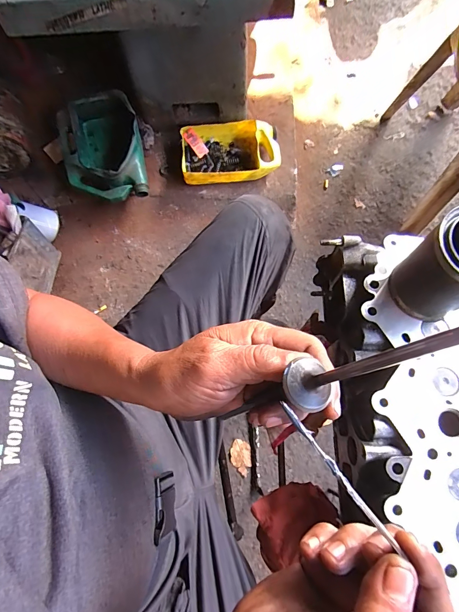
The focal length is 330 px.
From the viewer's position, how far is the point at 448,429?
1.134 feet

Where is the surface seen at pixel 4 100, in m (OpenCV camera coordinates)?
(-0.621, -0.564, 0.972)

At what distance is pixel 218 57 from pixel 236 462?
3.452ft

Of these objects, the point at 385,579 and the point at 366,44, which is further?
the point at 366,44

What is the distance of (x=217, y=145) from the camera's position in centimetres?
108.2

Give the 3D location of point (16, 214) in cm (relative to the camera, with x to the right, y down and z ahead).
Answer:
(-43.1, -18.1, 69.2)

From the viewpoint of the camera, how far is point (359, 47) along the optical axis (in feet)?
4.440

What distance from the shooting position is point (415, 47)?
132.4 cm

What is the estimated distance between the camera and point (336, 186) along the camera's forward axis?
1122mm

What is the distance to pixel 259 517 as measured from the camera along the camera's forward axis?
0.420 m

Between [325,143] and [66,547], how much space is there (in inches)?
50.33

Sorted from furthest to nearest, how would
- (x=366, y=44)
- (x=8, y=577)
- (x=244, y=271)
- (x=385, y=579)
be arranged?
1. (x=366, y=44)
2. (x=244, y=271)
3. (x=8, y=577)
4. (x=385, y=579)

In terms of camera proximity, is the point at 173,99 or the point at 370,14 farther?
the point at 370,14

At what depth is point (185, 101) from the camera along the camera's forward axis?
1.037 meters

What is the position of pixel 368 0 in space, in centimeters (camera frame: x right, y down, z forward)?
(55.9, -121.8, 143.9)

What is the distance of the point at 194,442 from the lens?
0.419 metres

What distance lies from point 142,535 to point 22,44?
1.401m

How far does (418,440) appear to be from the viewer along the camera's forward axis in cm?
34.2

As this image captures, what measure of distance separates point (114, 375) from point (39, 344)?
99 millimetres

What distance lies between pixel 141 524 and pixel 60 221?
99.2 cm

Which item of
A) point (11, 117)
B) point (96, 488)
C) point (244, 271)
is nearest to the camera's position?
point (96, 488)

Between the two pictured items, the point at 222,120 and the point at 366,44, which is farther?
the point at 366,44

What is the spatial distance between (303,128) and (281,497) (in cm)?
116.3
